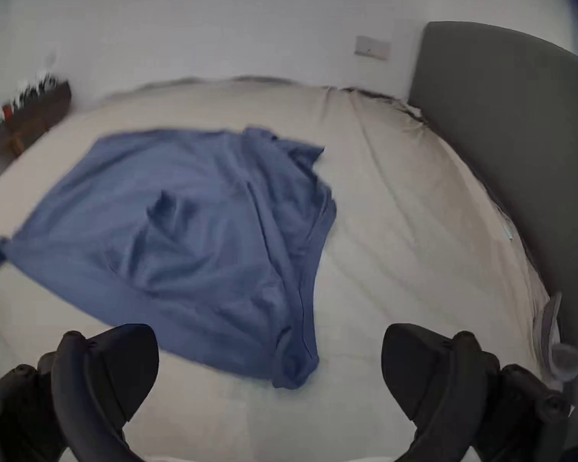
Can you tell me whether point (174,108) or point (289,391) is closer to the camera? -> point (289,391)
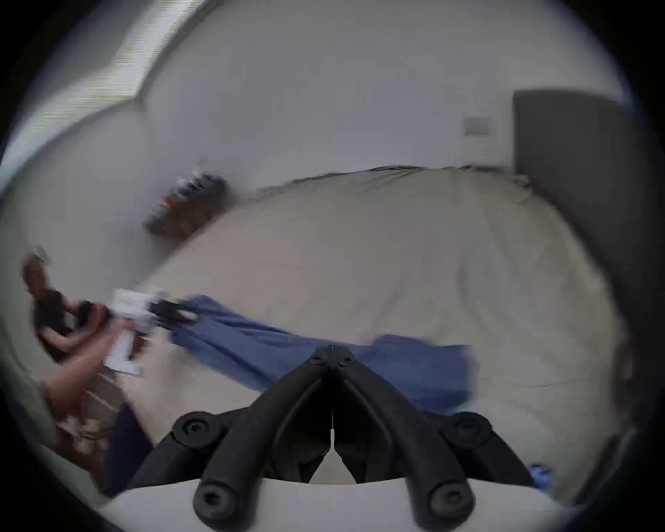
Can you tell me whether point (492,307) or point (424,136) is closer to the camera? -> point (492,307)
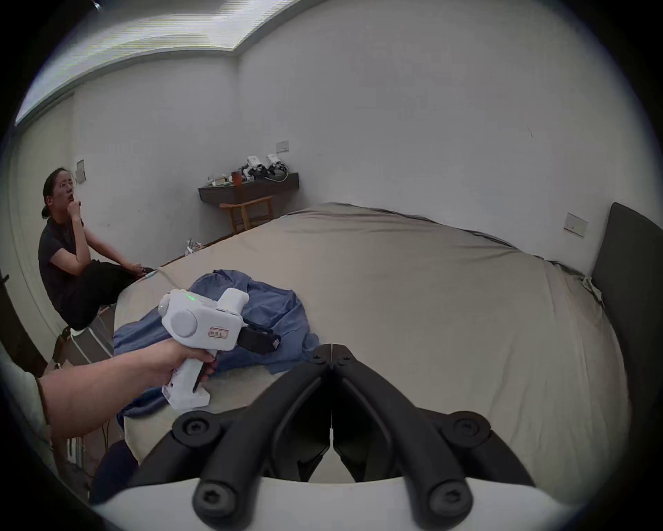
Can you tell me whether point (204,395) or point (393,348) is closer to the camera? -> point (204,395)
